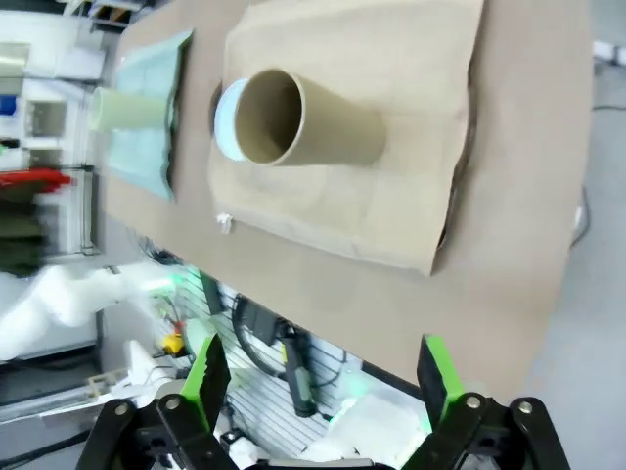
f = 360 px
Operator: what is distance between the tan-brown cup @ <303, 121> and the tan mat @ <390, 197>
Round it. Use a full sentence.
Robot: Between the tan-brown cup @ <303, 121> and the tan mat @ <390, 197>, the distance is 17 centimeters.
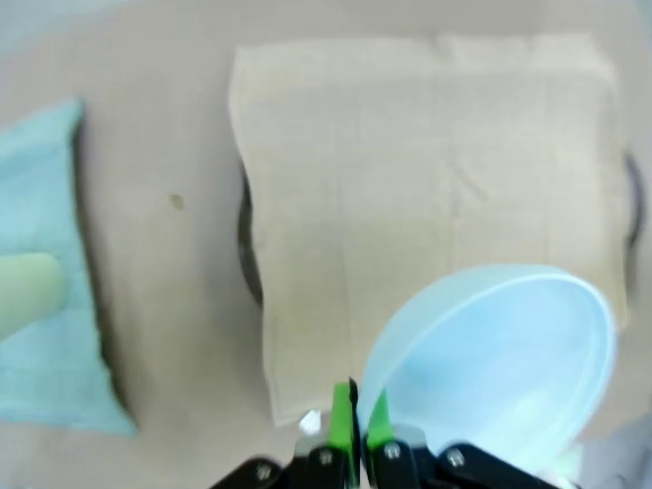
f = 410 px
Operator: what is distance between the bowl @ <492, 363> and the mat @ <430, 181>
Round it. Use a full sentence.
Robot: Between the bowl @ <492, 363> and the mat @ <430, 181>, the distance is 23 centimeters.
